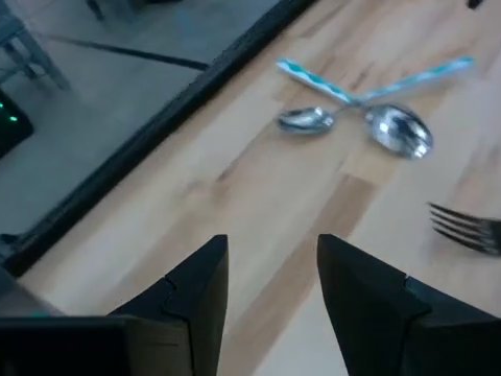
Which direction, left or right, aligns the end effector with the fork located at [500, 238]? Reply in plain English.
Measured against the claw, the fork located at [500, 238] lies right.
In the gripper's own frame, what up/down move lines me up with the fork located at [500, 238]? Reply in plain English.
The gripper's vertical error to the fork located at [500, 238], expressed in its own frame, is 4.4 cm down.
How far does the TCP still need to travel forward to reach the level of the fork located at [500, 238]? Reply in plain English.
The approach depth from the fingertips to the fork located at [500, 238] is about 9.0 cm.
